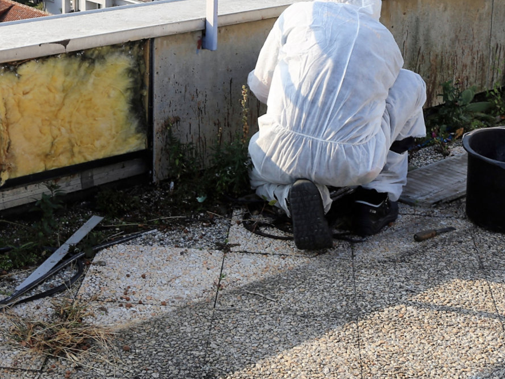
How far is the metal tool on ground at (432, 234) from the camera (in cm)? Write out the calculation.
Edges: (413, 239), (453, 227)
True span ~ 22.3 cm
Span in the image = sqrt((453 - 413)**2 + (239 - 227)**2) = 42 px
Focal length ~ 870 px
Distance = focal length * true span / span in the image = 870 * 22.3 / 42 = 461.9 cm
